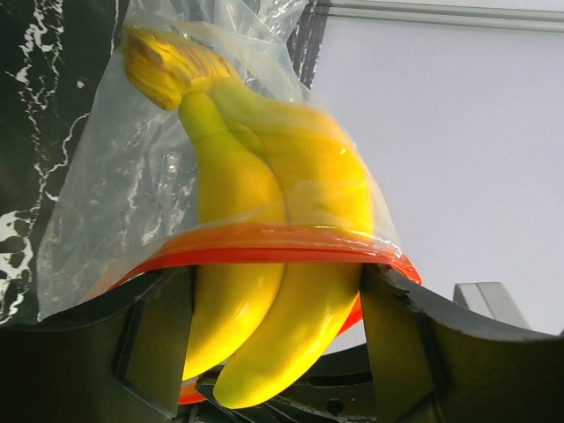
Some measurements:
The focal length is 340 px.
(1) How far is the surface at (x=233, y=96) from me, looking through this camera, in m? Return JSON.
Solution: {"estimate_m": 0.139}
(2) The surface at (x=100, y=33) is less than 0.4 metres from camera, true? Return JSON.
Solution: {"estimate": true}
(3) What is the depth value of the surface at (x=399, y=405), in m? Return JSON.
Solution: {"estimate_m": 0.095}
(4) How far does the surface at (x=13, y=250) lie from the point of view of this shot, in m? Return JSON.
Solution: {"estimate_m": 0.208}
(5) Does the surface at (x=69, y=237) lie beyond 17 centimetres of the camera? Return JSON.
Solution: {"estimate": true}
